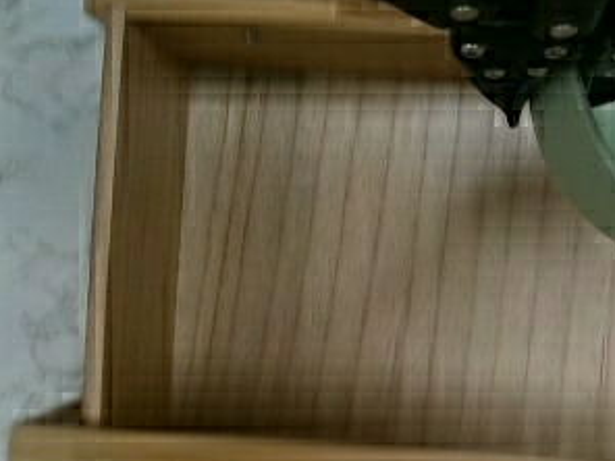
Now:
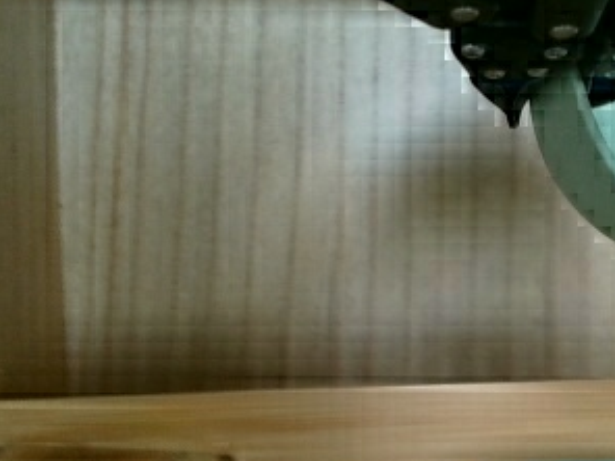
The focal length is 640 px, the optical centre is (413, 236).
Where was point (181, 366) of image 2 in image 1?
[264, 407]
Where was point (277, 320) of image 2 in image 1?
[347, 375]
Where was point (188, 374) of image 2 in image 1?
[269, 415]
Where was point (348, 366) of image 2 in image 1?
[407, 416]
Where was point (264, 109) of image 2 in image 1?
[350, 191]
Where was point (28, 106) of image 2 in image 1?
[161, 187]
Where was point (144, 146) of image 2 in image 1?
[250, 218]
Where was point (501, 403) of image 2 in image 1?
out of view
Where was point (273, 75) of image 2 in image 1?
[359, 162]
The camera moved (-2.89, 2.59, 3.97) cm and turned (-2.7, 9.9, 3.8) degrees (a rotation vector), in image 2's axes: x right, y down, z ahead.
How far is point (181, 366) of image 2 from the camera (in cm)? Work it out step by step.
Match in image 1: (264, 407)
Lens distortion: small
With the camera's turn undone = (264, 407) rotated by (2.7, -9.9, -3.8) degrees = (156, 397)
Parallax in y = 397 - 366 = 31 px
Pixels from centre = 397 - 236 = 161 px
Depth = (focal length · move down - pixels from centre · move ahead) / parallax = (640 · 2.59 - 161 · 3.97) / 31 = (1657.6 - 639.17) / 31 = 1018.43 / 31 = 32.9 cm
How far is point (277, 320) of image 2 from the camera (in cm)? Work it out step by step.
Match in image 1: (347, 375)
Lens distortion: small
With the camera's turn undone = (347, 375) rotated by (2.7, -9.9, -3.8) degrees = (242, 355)
Parallax in x = 242 - 277 = -35 px
Pixels from centre = 242 - 413 = -171 px
Depth = (focal length · move right - pixels from centre · move ahead) / parallax = (640 · (-2.89) - (-171) · 3.97) / (-35) = (-1849.6 - (-678.87)) / (-35) = -1170.73 / (-35) = 33.4 cm
